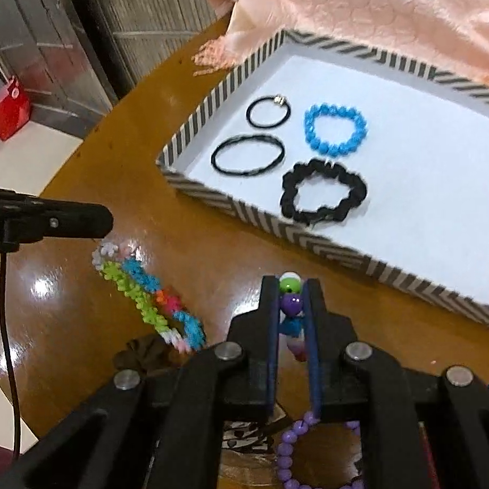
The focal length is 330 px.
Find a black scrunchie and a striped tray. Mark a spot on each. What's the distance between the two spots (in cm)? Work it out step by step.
Black scrunchie: at (328, 169), depth ~ 26.3 cm
Striped tray: at (461, 220), depth ~ 23.9 cm
Difference in the image plane ~ 11.6 cm
Depth difference = 26.3 - 23.9 = 2.4 cm
Total distance = sqrt(difference in the image plane**2 + depth difference**2) = sqrt(11.6**2 + 2.4**2) = 11.8 cm
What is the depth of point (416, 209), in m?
0.248
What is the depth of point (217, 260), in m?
0.243
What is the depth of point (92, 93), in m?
1.341
